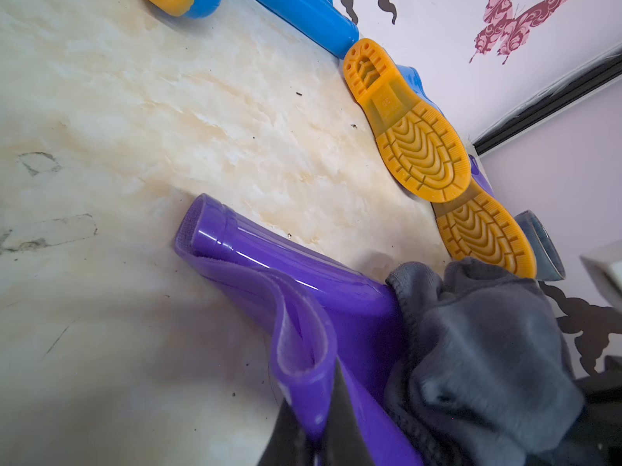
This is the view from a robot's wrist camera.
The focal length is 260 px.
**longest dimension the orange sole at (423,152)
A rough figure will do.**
The physical length of the orange sole at (423,152) comes to roughly 24 cm.

